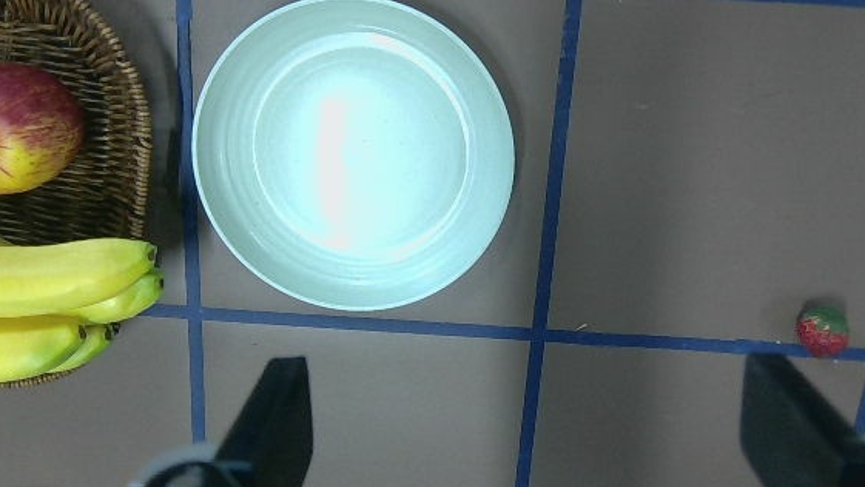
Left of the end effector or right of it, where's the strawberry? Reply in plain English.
Pretty sure it's right.
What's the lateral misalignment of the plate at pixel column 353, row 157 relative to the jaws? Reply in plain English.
For the plate: 95 millimeters to the left.
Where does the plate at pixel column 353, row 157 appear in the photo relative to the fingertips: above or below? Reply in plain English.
The plate at pixel column 353, row 157 appears above the fingertips in the photo.
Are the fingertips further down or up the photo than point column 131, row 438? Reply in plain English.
In the photo, the fingertips appear further up.
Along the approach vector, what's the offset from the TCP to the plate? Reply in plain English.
It's 304 millimeters.
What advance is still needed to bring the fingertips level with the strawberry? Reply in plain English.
300 millimeters forward.
